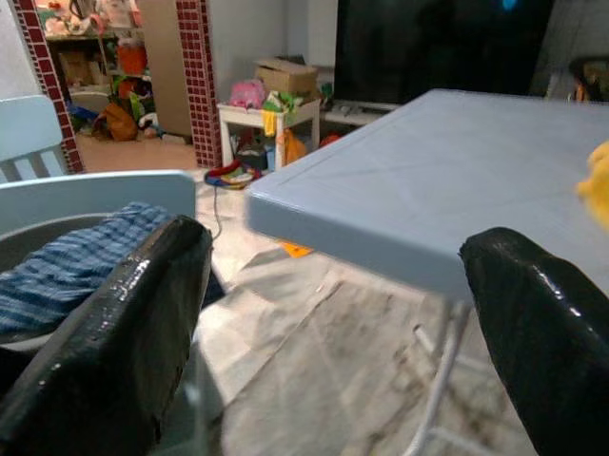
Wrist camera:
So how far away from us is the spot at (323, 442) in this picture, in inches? 34.7 inches.
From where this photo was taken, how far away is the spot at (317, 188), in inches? 14.2 inches.
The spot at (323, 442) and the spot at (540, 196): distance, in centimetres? 75.4 centimetres.
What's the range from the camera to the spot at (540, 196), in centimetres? 37.1 centimetres.
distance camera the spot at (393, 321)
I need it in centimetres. 123.3 centimetres.
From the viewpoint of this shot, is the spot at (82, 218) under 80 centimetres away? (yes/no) Yes.
